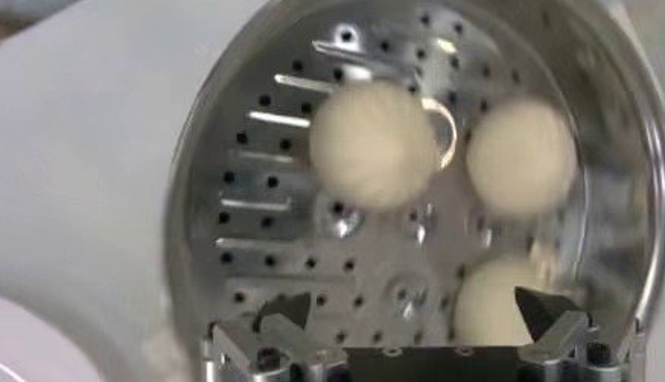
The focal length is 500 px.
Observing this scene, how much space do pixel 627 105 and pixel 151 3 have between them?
0.356 meters

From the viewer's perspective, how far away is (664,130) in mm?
280

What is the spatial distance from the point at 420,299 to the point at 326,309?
64mm

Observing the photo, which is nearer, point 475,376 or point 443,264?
point 475,376

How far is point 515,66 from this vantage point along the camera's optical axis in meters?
0.331

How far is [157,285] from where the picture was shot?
0.427m

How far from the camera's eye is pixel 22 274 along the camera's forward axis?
403mm

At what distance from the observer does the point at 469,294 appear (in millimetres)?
320

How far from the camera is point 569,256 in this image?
355 mm

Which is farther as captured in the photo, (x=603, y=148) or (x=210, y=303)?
(x=603, y=148)

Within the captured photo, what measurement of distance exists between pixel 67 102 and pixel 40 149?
1.58 inches

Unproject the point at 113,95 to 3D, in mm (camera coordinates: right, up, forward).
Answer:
(-167, 74, 407)

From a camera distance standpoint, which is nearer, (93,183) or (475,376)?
(475,376)

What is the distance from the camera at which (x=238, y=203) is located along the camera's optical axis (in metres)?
0.294

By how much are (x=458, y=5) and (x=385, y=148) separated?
117 millimetres

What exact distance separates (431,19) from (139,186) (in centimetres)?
26.1

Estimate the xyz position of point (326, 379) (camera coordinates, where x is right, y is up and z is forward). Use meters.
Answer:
(-0.001, -0.055, 0.147)

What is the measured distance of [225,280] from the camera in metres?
0.298

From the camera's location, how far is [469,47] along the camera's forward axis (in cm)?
32.1

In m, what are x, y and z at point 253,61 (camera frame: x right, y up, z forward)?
(-0.043, 0.072, 0.286)

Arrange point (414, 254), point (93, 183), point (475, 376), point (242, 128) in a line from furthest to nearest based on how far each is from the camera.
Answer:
point (93, 183)
point (414, 254)
point (242, 128)
point (475, 376)

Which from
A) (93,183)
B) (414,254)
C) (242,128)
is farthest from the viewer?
(93,183)

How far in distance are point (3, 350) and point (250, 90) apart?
28.2 centimetres
